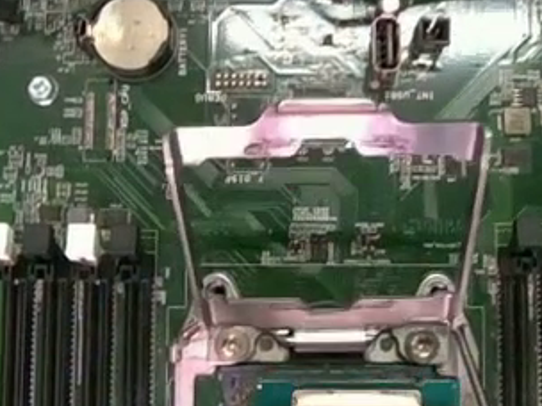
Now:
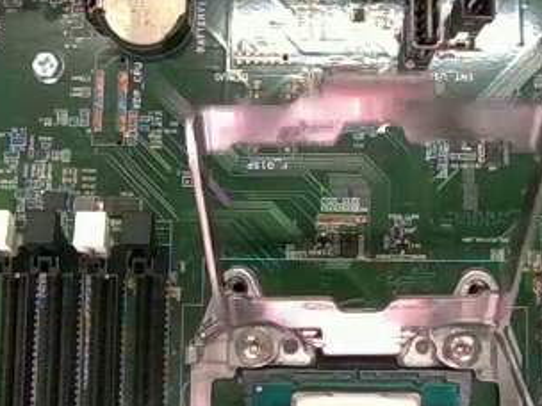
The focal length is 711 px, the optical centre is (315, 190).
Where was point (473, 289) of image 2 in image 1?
[433, 291]
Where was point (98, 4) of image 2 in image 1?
[88, 33]
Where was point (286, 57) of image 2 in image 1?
[261, 79]
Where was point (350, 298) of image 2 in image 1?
[320, 300]
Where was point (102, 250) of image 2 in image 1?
[92, 258]
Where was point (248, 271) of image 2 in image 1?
[227, 276]
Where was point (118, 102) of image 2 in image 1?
[107, 121]
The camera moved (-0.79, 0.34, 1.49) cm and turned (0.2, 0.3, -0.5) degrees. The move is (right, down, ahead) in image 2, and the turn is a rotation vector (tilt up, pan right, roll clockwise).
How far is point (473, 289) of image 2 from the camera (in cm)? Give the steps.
Same point in image 1: (433, 291)
Lens distortion: small
Without the rotation = (433, 291) rotated by (-0.2, -0.3, 0.5) degrees = (428, 294)
Shift in x = 428 - 473 = -45 px
Pixels from centre = 428 - 315 = 113 px
Depth = (focal length × move right - pixels from centre × move ahead) / shift = (711 × (-0.79) - 113 × 1.49) / (-45) = (-561.69 - 168.37) / (-45) = -730.06 / (-45) = 16.2 cm
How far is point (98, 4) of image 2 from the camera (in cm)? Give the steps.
Same point in image 1: (88, 33)
Lens distortion: small
Without the rotation = (88, 33) rotated by (-0.2, -0.3, 0.5) degrees = (85, 33)
Shift in y = 33 - 4 = 29 px
Pixels from centre = 33 - 190 = -157 px
Depth = (focal length × move down - pixels from centre × move ahead) / shift = (711 × 0.34 - (-157) × 1.49) / 29 = (241.74 - (-233.93)) / 29 = 475.67 / 29 = 16.4 cm
